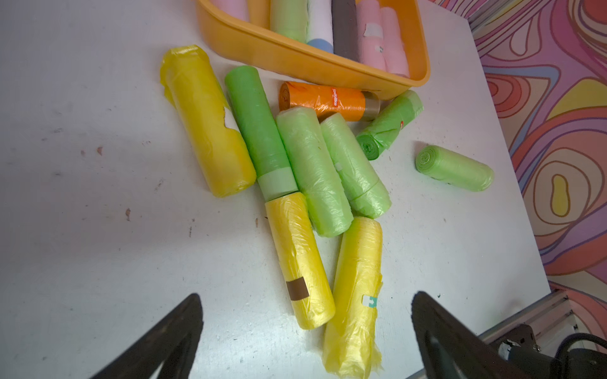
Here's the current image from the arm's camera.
**Teleop here, how wide is the yellow roll located at (193, 90) so I can set the jaws?**
5 cm

**Please tell me the depth of the dark green roll located at (251, 111) as seen from the camera.**
24 cm

